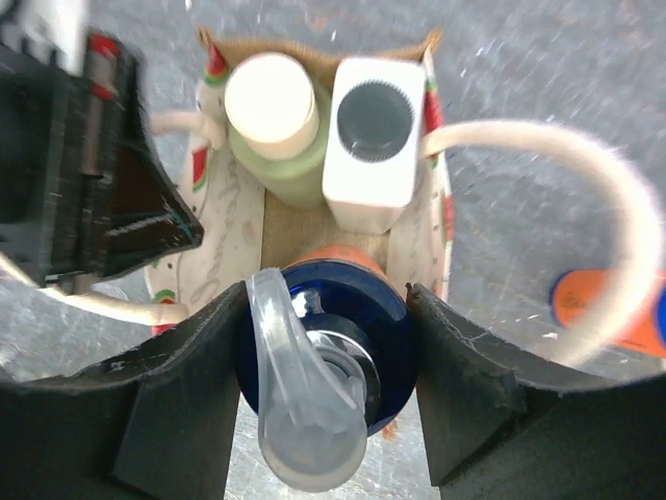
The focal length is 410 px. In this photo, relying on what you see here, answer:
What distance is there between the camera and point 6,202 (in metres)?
0.139

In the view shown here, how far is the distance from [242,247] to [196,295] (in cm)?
7.5

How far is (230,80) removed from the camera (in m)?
0.214

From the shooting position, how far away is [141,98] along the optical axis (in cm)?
16.2

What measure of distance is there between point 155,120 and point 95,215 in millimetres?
65

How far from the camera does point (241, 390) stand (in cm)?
12.6

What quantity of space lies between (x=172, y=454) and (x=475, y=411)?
5.8 cm

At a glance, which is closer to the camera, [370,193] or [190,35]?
[370,193]

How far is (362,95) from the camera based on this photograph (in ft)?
0.618

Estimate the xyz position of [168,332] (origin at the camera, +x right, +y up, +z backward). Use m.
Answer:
(-0.040, -0.020, -0.098)

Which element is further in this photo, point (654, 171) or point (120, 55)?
point (654, 171)

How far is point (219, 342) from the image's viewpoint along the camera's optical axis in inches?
4.14

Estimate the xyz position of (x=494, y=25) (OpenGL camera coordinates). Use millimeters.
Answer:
(147, 205, -365)

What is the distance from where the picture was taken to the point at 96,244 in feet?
0.534

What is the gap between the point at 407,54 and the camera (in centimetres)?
21.8

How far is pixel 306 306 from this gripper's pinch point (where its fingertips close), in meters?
0.031

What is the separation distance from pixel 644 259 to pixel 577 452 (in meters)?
0.087

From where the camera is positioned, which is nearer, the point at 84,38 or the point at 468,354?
the point at 468,354

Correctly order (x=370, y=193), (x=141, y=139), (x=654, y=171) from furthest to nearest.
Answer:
(x=654, y=171), (x=370, y=193), (x=141, y=139)

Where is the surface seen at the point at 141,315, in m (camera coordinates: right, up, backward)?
(-0.098, -0.033, -0.207)

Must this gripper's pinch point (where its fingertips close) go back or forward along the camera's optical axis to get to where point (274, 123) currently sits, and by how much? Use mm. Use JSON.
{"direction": "forward", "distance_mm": 61}

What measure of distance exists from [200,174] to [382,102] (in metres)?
0.111

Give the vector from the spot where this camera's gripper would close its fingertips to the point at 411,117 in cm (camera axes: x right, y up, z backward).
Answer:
(3.7, 7.8, -3.4)

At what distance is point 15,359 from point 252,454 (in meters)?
0.239

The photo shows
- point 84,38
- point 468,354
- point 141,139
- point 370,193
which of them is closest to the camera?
point 468,354

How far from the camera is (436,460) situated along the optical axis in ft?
0.350

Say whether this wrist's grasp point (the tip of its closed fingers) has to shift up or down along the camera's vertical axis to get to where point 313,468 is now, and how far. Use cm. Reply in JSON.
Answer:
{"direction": "down", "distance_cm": 3.3}
